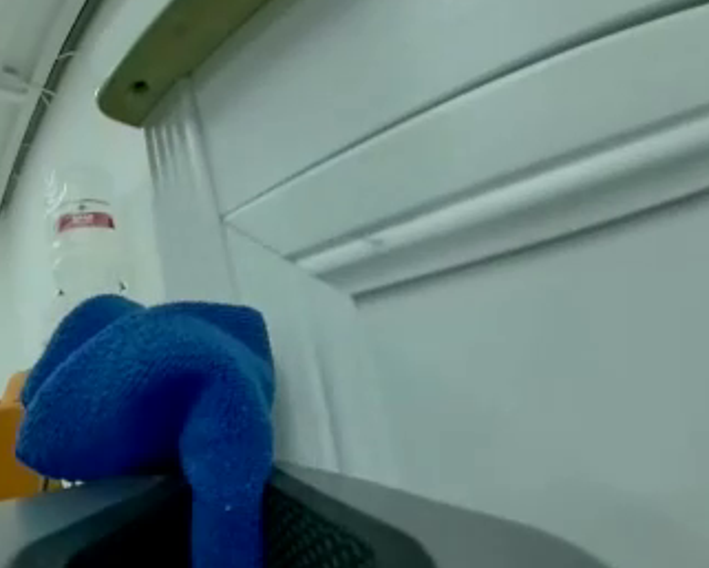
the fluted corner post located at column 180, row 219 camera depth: 15.5 cm
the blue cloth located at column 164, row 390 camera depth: 7.3 cm
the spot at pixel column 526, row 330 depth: 10.4 cm
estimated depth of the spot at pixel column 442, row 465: 11.0 cm
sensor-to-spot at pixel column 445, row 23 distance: 10.6 cm
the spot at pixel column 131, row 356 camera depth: 7.1 cm
